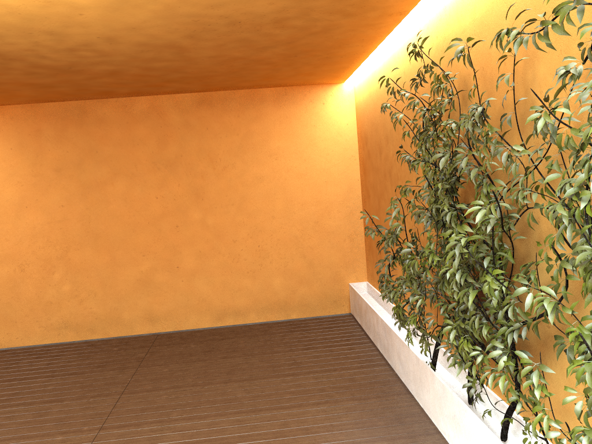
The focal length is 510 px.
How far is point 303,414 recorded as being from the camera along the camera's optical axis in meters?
3.98

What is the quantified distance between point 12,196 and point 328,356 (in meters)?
4.34

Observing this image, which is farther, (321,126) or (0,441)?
(321,126)

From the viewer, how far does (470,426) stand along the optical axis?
3.01m

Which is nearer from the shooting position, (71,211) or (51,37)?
(51,37)

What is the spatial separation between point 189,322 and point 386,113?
3.63 m

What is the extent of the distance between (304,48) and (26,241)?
4.26m

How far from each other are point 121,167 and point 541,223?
521cm

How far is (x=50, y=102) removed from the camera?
6.25 metres

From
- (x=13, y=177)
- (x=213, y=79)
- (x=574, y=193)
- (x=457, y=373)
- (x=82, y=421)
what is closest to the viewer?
(x=574, y=193)

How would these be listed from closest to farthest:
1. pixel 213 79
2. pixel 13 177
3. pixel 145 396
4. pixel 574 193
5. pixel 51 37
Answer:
pixel 574 193 → pixel 51 37 → pixel 145 396 → pixel 213 79 → pixel 13 177

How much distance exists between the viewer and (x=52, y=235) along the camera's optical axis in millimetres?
6415

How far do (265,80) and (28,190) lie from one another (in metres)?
3.24

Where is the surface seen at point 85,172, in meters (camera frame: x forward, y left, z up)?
(6.39, 2.62, 0.62)

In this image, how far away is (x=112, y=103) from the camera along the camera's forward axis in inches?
250

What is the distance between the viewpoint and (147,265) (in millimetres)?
6543

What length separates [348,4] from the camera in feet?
11.6

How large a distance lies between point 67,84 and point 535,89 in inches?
181

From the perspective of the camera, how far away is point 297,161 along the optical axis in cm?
660

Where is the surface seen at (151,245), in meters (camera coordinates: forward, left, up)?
(6.53, 1.84, -0.30)

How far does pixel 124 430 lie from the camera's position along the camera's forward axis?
3962 mm

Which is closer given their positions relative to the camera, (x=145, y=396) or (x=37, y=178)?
(x=145, y=396)

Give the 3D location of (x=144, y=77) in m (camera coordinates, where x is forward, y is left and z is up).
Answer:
(5.29, 1.57, 1.50)
